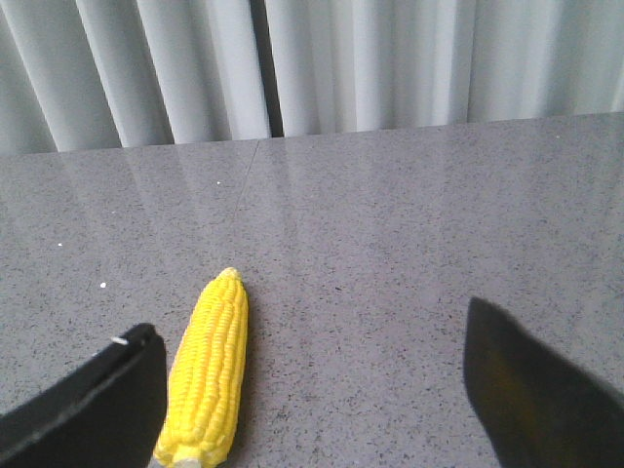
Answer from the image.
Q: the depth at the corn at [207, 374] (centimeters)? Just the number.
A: 31.2
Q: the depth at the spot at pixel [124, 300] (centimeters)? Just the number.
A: 45.5
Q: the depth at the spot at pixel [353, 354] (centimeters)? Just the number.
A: 37.5
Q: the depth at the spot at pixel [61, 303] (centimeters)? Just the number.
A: 45.8
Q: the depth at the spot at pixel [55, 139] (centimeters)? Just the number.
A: 77.3
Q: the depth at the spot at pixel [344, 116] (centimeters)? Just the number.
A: 75.1
